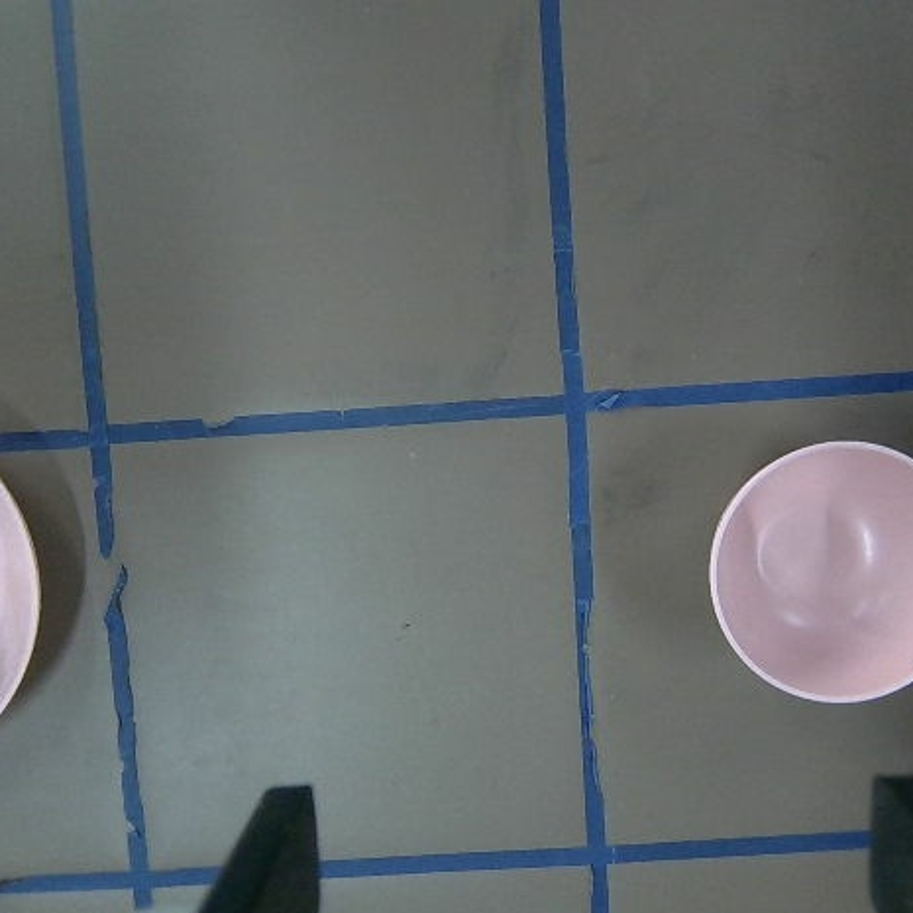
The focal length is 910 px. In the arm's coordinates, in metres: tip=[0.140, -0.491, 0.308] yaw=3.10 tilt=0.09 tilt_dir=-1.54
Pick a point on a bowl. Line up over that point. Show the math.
Bowl: pixel (843, 570)
Where the gripper would land: (554, 578)
Error right in the picture ≈ 0.145 m
Error up in the picture ≈ 0.002 m
Picture right, in the arm's axes = (cos(yaw), sin(yaw)) = (cos(3.10), sin(3.10)) = (-0.999, 0.042)
Picture up, in the arm's axes = (-sin(yaw), cos(yaw)) = (-0.042, -0.999)
Move = error right * picture right + error up * picture up = 0.145 * (-0.999, 0.042) + 0.002 * (-0.042, -0.999) = (-0.145, 0.004) m
New position = tip + move = (0.140, -0.491) + (-0.145, 0.004) = (-0.005, -0.487) m
Length of the move = sqrt((-0.145)^2 + 0.004^2) = 0.145 m
Lined up before moving (within 0.02 m)? 0.145 >= 0.02, so no
